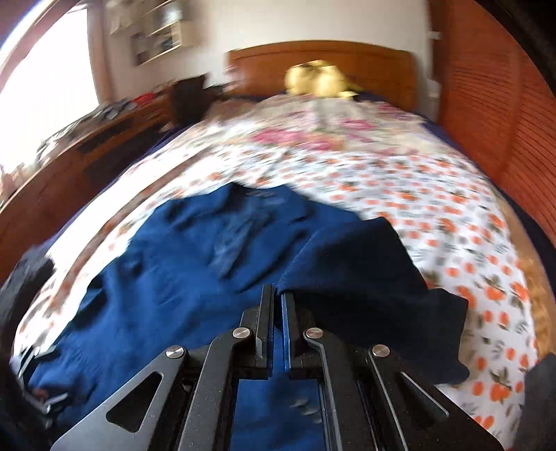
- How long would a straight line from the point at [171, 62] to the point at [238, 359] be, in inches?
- 86.3 in
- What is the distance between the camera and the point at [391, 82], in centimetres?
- 101.3 cm
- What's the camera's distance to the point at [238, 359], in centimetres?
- 6.4 cm
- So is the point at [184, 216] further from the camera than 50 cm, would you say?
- no
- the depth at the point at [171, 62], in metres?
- 1.288 m
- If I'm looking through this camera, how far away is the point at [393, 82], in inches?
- 39.6 in
